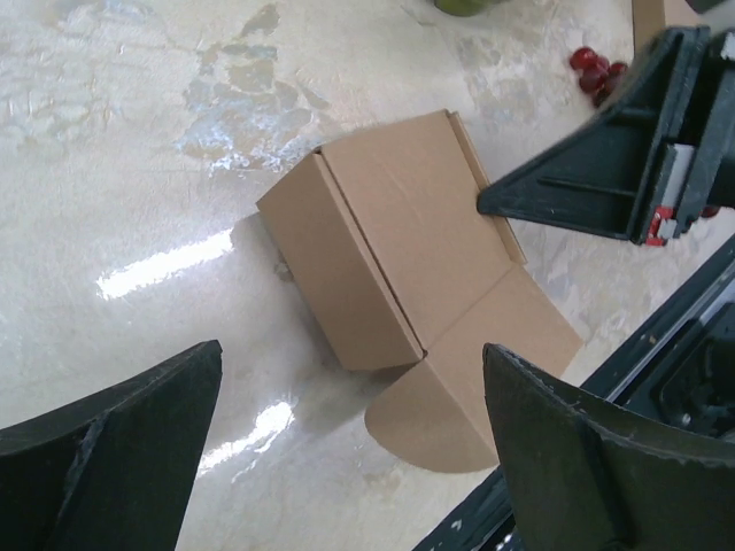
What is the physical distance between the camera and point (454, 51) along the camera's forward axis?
0.35 m

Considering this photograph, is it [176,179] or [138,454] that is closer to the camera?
[138,454]

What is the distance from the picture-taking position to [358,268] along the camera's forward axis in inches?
7.74

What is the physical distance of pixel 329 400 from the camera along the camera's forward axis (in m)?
0.26

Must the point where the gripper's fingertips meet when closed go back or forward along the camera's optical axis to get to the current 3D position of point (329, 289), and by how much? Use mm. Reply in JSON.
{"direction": "forward", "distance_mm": 69}

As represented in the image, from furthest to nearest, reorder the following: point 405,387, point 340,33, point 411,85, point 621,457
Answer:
point 411,85 > point 340,33 > point 405,387 > point 621,457

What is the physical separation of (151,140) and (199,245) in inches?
2.32

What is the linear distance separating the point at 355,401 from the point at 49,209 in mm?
183

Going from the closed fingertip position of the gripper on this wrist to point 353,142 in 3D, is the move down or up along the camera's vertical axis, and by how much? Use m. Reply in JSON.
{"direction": "up", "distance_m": 0.086}

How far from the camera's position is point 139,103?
22.9cm

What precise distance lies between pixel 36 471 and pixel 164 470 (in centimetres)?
4.5

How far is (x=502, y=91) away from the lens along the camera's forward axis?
0.37 meters

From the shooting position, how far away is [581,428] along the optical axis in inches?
3.17

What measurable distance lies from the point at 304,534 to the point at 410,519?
2.68 inches

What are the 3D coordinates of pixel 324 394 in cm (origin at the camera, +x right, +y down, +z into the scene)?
(-2.9, 6.6, 25.5)

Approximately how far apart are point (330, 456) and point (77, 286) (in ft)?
0.51

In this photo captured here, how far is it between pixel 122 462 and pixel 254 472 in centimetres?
15.6

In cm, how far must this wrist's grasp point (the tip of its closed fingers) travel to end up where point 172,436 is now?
5.8

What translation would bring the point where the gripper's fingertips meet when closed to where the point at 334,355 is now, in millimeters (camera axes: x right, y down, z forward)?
(-15, 20, 114)

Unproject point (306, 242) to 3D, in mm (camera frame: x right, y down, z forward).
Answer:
(-33, -17, 214)

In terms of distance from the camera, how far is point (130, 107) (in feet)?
0.74

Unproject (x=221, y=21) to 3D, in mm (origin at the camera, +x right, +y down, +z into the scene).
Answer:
(-89, -150, 258)

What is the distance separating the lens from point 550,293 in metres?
0.36

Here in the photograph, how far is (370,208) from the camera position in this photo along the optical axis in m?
0.20

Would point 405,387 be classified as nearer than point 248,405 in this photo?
Yes

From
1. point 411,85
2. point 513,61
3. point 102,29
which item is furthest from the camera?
point 513,61
